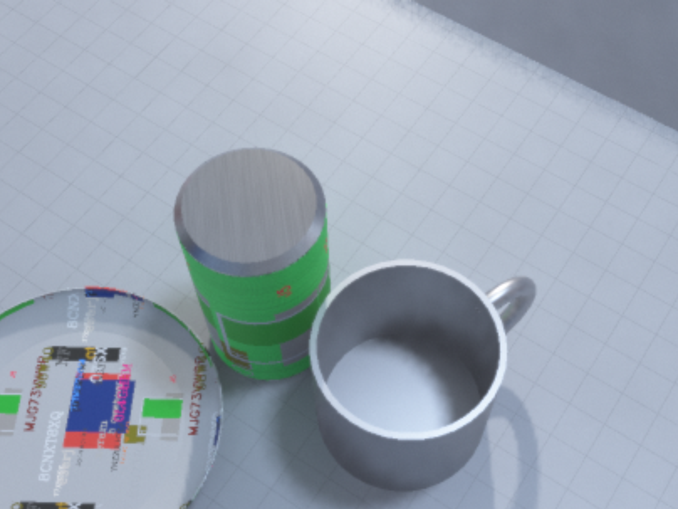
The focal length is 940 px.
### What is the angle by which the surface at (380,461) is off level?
90°

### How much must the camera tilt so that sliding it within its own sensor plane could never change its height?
30°

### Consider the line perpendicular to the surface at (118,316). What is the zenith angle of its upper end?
20°

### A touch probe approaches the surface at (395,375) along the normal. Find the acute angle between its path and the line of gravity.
0°

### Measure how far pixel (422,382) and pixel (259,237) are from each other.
5.6 inches

